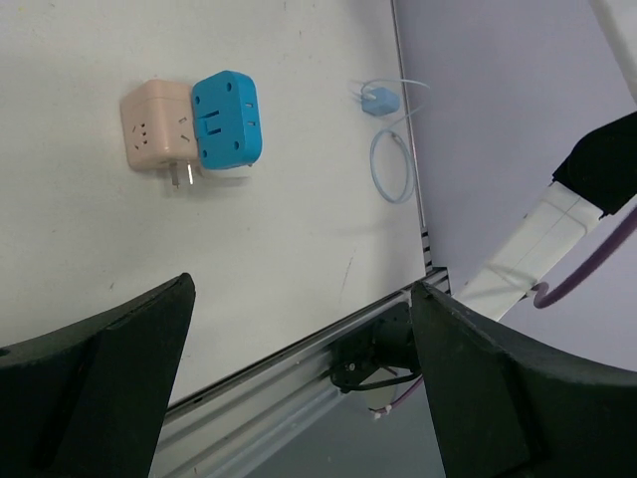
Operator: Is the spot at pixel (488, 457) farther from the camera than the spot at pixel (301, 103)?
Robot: No
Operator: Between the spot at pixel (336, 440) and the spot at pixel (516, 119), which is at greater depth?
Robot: The spot at pixel (516, 119)
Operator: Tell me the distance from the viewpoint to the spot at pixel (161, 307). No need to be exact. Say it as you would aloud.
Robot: One hundred twenty millimetres
